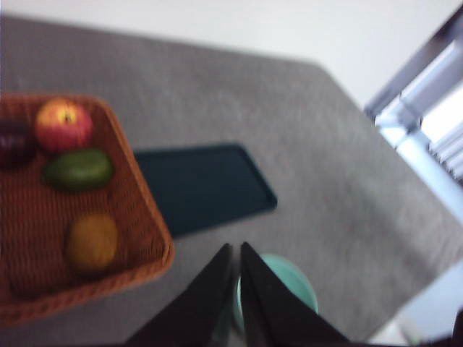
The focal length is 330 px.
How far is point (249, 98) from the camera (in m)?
0.82
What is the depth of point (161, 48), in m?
0.78
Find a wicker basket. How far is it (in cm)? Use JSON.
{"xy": [39, 287], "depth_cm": 35.2}
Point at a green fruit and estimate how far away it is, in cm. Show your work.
Location: (79, 170)
Opposite edges: (73, 151), (81, 190)
Apparent size = √((81 - 73)² + (190 - 151)²) = 40 px
True size ≈ 5.0 cm
Distance from the camera = focal length × true size / apparent size = 330 × 5.0 / 40 = 41.2 cm
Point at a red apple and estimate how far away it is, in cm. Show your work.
Location: (63, 123)
Opposite edges: (64, 99), (64, 151)
Apparent size = 151 - 99 = 52 px
True size ≈ 7.1 cm
Distance from the camera = focal length × true size / apparent size = 330 × 7.1 / 52 = 45.1 cm
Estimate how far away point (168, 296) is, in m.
0.42
